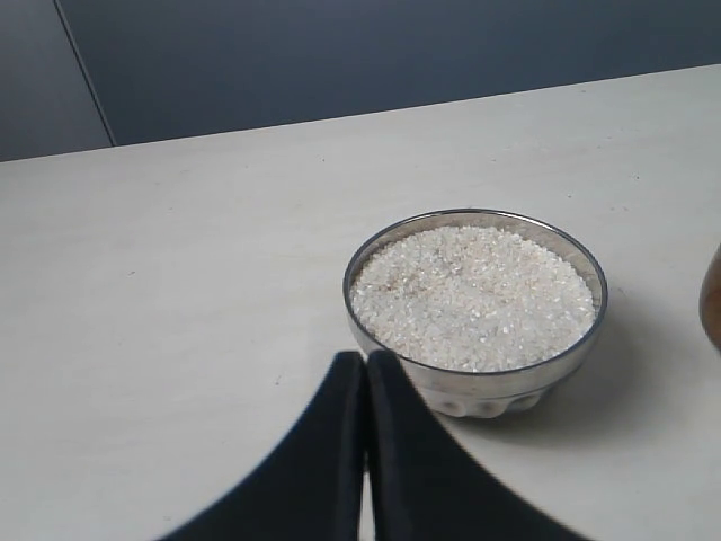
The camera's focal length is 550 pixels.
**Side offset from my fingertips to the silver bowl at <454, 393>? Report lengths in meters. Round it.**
0.04 m right.

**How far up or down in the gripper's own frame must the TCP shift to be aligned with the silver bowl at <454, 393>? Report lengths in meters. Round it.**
0.08 m down.

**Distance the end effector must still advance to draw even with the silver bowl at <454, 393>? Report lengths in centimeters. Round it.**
12 cm.

